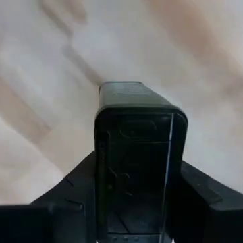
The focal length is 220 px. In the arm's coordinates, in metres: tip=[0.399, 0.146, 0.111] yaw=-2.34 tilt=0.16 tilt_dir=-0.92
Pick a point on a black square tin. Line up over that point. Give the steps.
Black square tin: at (139, 152)
Spot straight below the gripper: (132, 159)
Error right in the picture ≈ -0.002 m
Error up in the picture ≈ 0.016 m
Picture right, in the arm's axes = (cos(yaw), sin(yaw)) = (cos(-2.34), sin(-2.34)) = (-0.696, -0.718)
Picture up, in the arm's axes = (-sin(yaw), cos(yaw)) = (0.718, -0.696)
Move = error right × picture right + error up × picture up = -0.002 × (-0.696, -0.718) + 0.016 × (0.718, -0.696) = (0.013, -0.010) m
Target = tip + move = (0.399, 0.146) + (0.013, -0.010) = (0.412, 0.136) m
Length of the move = √(0.013² + (-0.010)²) = 0.016 m
Lined up before moving (within 0.02 m)? 0.016 < 0.02, so yes
